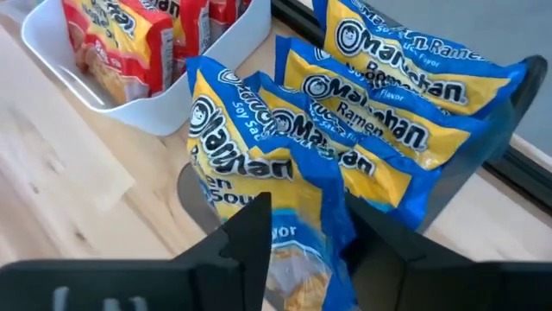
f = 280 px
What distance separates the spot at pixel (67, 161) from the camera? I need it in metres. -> about 0.291 m
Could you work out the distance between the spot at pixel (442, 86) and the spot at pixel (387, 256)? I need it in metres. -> about 0.141 m
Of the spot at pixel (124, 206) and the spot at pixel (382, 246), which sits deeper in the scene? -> the spot at pixel (124, 206)
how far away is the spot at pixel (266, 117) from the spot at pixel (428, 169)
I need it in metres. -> about 0.099 m
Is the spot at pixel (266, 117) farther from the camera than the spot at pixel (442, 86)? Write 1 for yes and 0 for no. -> 0
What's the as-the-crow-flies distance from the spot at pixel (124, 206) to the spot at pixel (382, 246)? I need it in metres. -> about 0.269 m
